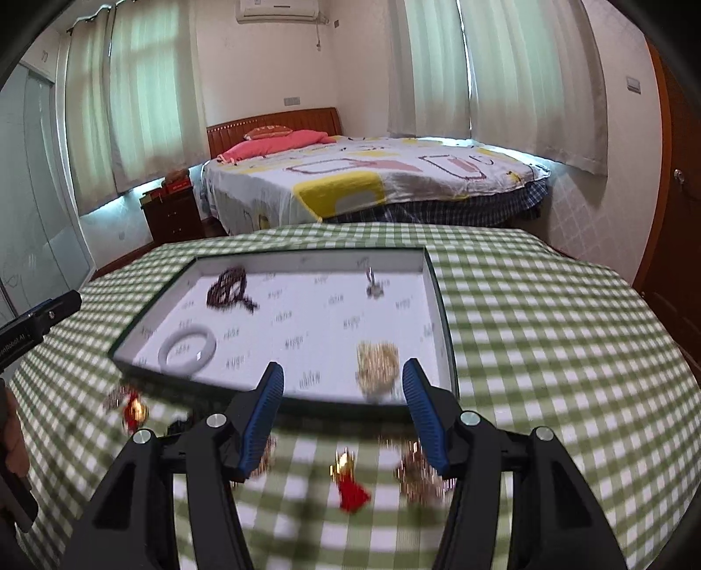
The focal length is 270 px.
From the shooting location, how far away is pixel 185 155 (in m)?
1.80

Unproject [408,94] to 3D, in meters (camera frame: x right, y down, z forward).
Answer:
(0.503, -1.530, 1.509)

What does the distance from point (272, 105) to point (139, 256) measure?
1.94 m

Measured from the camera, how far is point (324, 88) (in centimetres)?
222.4

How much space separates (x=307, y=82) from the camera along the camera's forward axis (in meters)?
2.10

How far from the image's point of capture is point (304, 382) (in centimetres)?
21.0

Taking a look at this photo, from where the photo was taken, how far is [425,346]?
228 mm

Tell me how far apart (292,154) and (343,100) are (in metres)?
1.62

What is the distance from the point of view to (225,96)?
1.78m

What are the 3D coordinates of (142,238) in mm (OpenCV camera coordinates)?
(-1866, -586, 1957)

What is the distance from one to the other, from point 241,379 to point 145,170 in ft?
8.06

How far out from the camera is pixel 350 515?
12.3 centimetres

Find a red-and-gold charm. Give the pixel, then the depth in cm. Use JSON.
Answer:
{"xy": [350, 482], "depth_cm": 13.5}

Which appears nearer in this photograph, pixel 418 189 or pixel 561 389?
pixel 561 389

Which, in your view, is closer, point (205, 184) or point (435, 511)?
point (435, 511)

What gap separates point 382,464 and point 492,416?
8.9 centimetres

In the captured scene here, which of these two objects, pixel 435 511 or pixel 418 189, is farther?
pixel 418 189

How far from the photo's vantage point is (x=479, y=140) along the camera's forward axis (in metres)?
1.31
